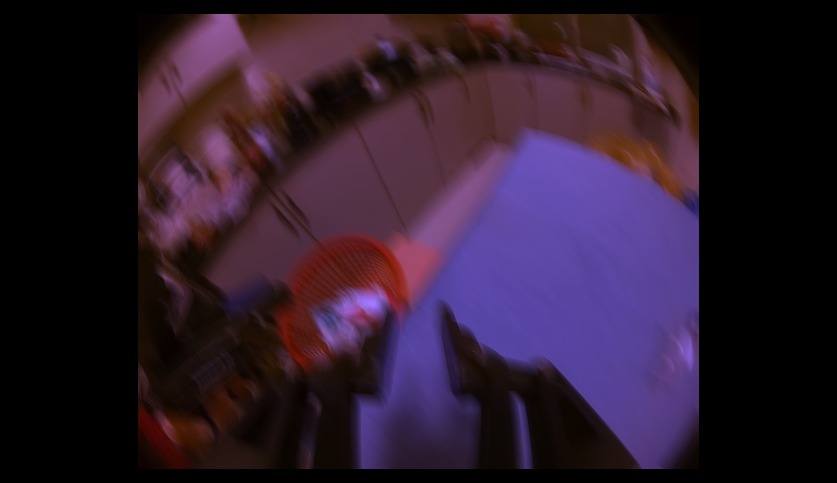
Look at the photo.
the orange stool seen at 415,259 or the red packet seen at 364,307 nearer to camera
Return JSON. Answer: {"result": "red packet"}
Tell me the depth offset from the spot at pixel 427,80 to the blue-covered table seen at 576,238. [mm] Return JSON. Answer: {"result_mm": -562}
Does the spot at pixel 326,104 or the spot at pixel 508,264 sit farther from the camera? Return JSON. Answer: {"result": "spot at pixel 326,104"}
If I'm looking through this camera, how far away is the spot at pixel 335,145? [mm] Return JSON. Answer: {"result_mm": 669}
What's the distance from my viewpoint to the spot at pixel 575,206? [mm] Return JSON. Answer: {"result_mm": 256}
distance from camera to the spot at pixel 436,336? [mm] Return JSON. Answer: {"result_mm": 217}
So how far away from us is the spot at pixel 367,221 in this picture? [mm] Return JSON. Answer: {"result_mm": 970}
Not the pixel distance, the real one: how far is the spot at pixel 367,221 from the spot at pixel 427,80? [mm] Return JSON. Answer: {"result_mm": 777}
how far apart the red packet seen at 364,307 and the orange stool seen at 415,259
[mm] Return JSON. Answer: {"result_mm": 201}
